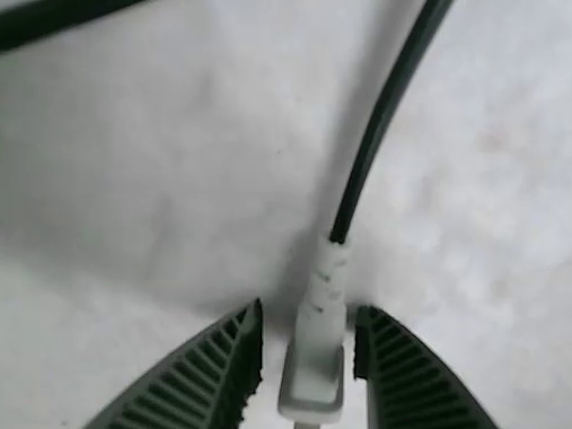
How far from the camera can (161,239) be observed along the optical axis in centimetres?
13.5

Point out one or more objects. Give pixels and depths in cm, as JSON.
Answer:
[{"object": "white two-prong plug", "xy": [313, 378], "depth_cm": 12.4}]

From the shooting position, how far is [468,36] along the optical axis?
102 mm

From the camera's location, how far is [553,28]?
100 millimetres

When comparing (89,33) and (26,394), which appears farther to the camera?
(26,394)

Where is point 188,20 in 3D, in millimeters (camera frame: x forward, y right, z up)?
(104, -20, 39)

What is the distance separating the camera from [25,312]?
0.15 m

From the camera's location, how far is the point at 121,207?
12.9 centimetres

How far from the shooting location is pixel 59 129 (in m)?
0.12

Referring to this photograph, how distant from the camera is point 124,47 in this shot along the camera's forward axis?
10.7 cm

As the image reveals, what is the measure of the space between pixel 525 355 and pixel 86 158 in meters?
0.13

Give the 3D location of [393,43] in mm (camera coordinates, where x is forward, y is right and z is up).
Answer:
(105, 22, 35)

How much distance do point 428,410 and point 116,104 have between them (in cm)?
8.9

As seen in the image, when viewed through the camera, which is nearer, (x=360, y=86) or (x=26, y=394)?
(x=360, y=86)

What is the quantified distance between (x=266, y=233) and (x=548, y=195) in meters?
0.07

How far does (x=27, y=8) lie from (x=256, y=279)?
0.08 metres

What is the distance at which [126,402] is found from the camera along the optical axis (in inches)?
3.60
